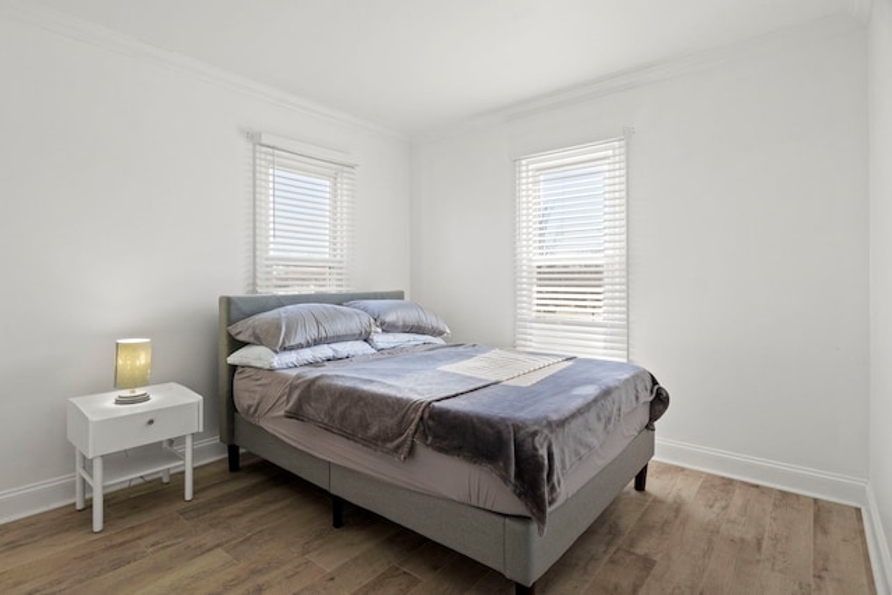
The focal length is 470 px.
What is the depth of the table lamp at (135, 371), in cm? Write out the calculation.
Edges: (134, 338), (131, 404)
Real size ≈ 35.1 cm
Size in the image = √((134 - 131)² + (404 - 338)²) = 66 px
Depth = focal length × real size / size in the image = 470 × 35.1 / 66 = 250.0 cm
